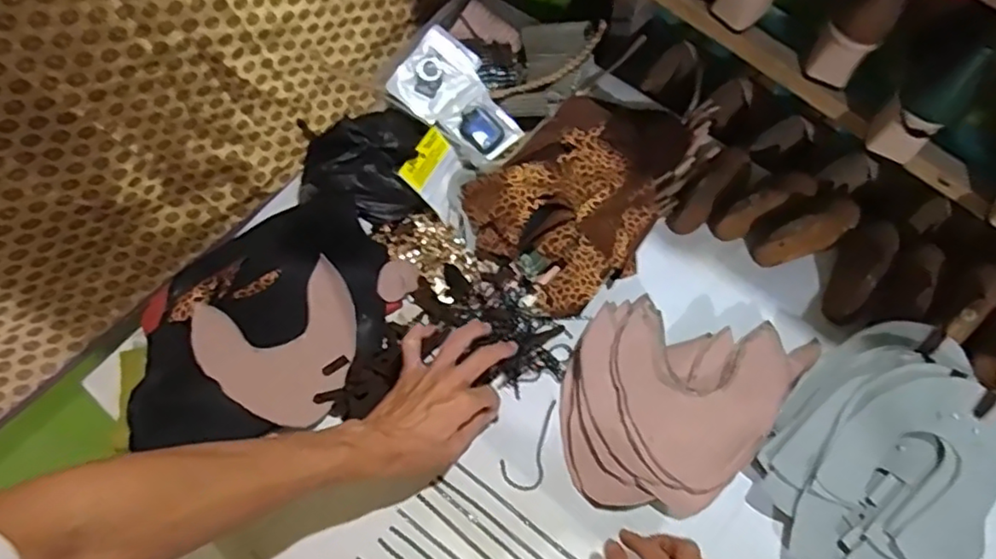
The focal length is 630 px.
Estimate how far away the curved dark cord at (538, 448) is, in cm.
65.0
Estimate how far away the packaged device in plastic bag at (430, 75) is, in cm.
74.5
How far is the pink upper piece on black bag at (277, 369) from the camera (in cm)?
66.3
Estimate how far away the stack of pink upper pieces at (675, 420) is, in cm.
64.5
